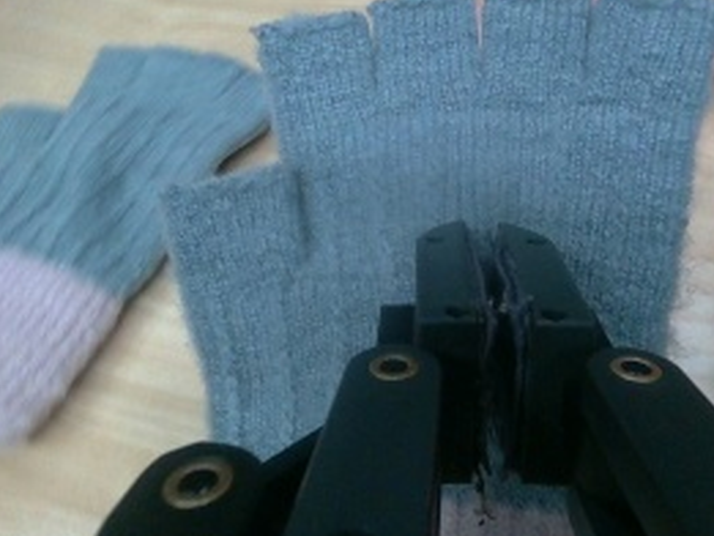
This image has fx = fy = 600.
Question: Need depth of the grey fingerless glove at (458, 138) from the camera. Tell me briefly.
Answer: The grey fingerless glove at (458, 138) sits about 4.6 inches away.

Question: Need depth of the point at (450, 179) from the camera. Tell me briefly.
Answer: The point at (450, 179) sits about 4.6 inches away.

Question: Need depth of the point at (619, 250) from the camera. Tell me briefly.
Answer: The point at (619, 250) sits about 4.7 inches away.

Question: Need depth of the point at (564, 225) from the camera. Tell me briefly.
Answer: The point at (564, 225) sits about 4.7 inches away.

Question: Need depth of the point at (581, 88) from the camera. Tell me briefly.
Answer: The point at (581, 88) sits about 4.5 inches away.

